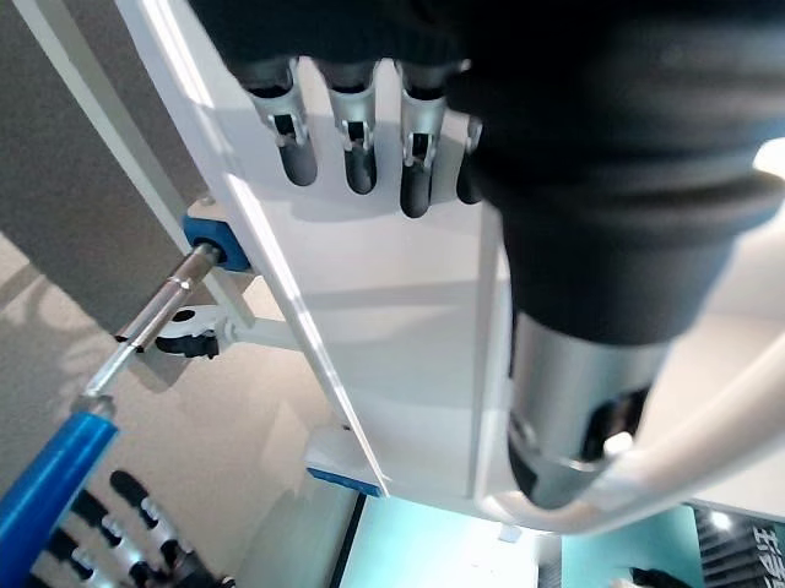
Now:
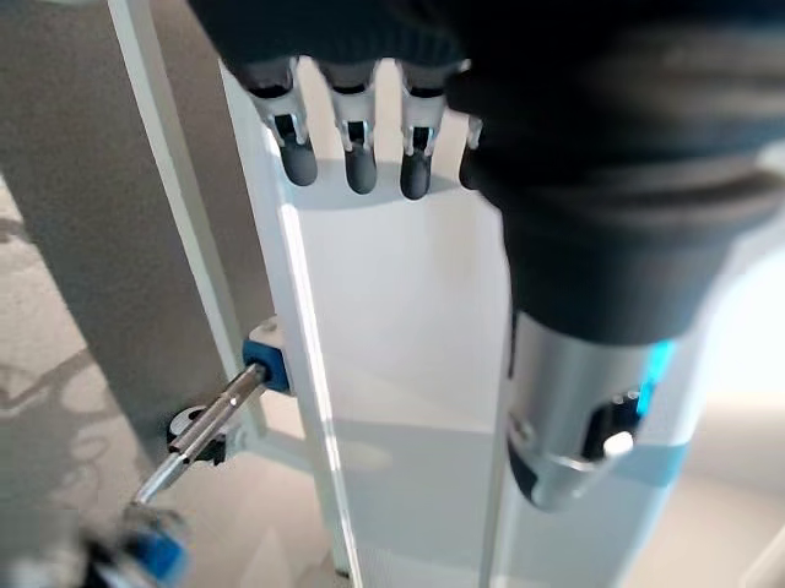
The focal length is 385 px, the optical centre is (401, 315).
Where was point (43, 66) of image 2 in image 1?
out of view
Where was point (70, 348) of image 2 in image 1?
[10, 265]
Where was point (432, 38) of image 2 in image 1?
on the gripper
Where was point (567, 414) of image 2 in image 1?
on the gripper
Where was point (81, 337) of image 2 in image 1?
[18, 251]
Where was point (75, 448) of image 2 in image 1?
[63, 364]
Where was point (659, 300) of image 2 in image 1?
on the gripper
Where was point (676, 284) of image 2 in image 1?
on the gripper
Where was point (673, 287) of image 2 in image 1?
on the gripper
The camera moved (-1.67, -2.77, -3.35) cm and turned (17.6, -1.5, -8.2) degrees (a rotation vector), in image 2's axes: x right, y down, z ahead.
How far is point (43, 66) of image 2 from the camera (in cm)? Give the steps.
In image 1: out of view, so can't triangulate
Depth by eye ≈ 47.1 cm
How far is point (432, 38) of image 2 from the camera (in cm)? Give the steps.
In image 1: it moves with the camera, so can't triangulate
Depth by eye ≈ 6.4 cm
